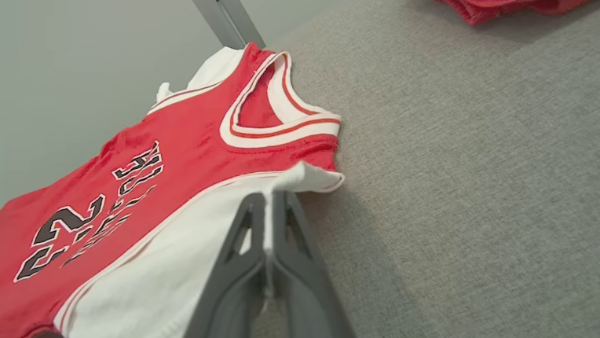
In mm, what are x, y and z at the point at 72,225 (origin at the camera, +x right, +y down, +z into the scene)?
(-209, 52, 335)

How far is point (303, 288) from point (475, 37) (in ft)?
0.82

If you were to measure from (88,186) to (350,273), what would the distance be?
0.31m

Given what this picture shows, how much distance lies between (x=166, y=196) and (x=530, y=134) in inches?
8.96

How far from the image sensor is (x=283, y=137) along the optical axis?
260 millimetres

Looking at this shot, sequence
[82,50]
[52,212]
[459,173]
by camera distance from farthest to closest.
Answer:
[82,50]
[52,212]
[459,173]

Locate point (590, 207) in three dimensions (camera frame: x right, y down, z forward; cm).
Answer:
(11.7, 1.6, 16.8)

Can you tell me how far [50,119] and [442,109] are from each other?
80.9 centimetres

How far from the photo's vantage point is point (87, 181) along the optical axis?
1.295ft

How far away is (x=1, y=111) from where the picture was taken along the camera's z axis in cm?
73.3

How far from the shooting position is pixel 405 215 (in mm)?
200

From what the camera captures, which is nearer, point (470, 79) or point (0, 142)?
point (470, 79)

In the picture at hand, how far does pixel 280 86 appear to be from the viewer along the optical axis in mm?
337

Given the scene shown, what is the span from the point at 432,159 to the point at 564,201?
6.1cm

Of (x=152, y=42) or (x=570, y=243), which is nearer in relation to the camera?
(x=570, y=243)

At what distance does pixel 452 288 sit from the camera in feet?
0.56

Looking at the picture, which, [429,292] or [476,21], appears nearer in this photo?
[429,292]

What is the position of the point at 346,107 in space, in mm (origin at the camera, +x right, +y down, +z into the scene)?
(32, -43, 277)

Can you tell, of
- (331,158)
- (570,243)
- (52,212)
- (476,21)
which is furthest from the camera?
(52,212)

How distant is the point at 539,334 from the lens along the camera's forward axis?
0.491ft

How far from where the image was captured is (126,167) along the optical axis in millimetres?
376

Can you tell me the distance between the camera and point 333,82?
309 mm

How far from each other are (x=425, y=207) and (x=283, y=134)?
10.6 centimetres
